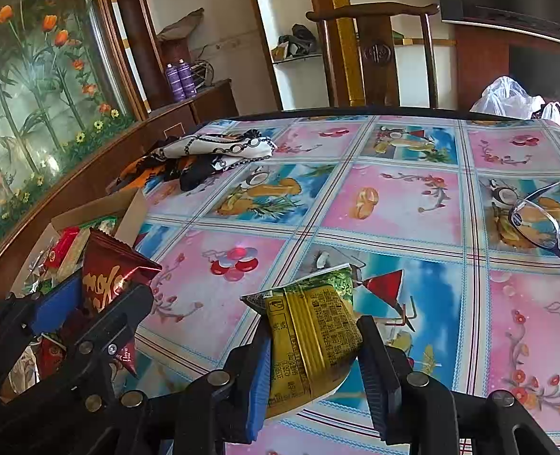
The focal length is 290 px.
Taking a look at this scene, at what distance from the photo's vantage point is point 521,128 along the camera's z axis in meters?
0.319

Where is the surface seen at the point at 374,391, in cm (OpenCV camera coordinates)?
(2.7, 4.9, 7.4)

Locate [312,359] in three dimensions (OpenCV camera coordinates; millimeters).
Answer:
(11, 46, 95)

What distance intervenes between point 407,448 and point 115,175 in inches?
54.40

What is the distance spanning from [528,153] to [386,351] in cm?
37.1

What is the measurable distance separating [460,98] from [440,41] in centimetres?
31.0

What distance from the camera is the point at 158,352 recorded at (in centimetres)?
20.1

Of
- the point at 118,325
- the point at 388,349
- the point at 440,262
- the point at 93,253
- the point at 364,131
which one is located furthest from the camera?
the point at 364,131

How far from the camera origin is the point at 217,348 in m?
0.193

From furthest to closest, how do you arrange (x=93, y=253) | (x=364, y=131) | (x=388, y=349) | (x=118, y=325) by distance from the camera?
(x=364, y=131)
(x=93, y=253)
(x=118, y=325)
(x=388, y=349)

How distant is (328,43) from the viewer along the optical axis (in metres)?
0.877

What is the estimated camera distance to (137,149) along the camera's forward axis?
1.263 meters

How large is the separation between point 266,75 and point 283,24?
34.0 centimetres

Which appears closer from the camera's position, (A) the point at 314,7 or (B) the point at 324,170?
(B) the point at 324,170

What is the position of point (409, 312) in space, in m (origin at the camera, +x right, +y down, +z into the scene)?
(0.086, 0.056, 0.176)

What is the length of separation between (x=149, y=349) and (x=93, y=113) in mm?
1320

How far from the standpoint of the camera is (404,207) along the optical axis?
0.261 m

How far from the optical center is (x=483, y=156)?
0.298 m

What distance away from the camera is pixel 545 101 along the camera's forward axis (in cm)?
78.7

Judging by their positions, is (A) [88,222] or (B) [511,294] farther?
(A) [88,222]

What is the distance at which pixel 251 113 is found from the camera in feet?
5.640

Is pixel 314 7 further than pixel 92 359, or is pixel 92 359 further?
pixel 314 7

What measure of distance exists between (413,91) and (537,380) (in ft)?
4.846
